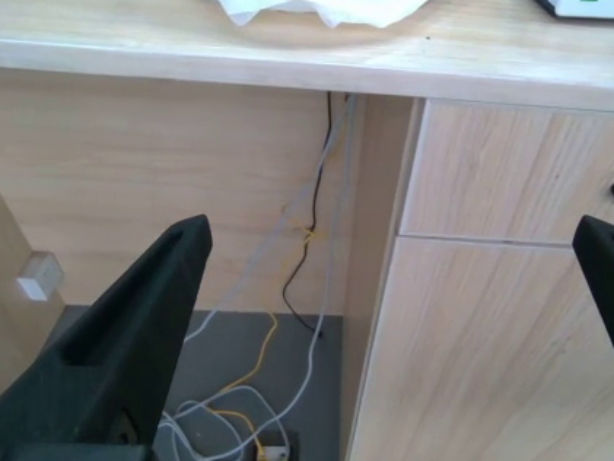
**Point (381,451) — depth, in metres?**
About 0.723 metres.

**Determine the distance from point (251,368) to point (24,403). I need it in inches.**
About 43.7 inches.

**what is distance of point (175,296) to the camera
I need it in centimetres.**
About 11.1 centimetres.

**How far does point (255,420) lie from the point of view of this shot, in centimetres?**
About 106.5 centimetres.

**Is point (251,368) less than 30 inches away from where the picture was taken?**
No.

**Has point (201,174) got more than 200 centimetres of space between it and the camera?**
No.

